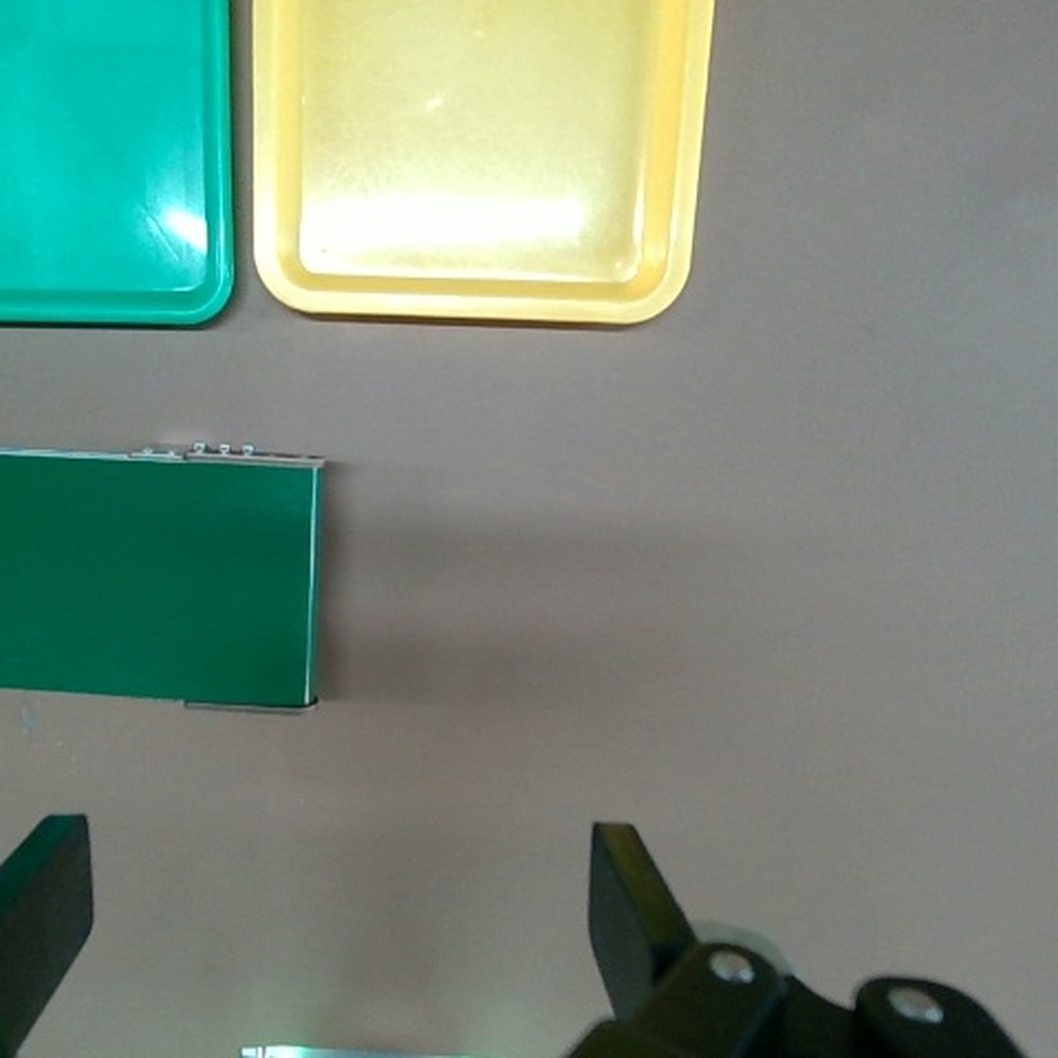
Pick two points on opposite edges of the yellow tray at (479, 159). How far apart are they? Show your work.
Real size ~ 26.5 cm
Opposite edges: (256, 162), (697, 162)
Apparent size = 697 - 256 = 441 px
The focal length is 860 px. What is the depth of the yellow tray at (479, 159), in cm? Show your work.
Distance from the camera = focal length * real size / apparent size = 860 * 26.5 / 441 = 51.7 cm
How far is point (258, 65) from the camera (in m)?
0.50
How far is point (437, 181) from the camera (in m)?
0.53
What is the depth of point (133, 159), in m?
0.53
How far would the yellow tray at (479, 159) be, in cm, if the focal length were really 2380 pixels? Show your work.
Distance from the camera = focal length * real size / apparent size = 2380 * 26.5 / 441 = 143.0 cm
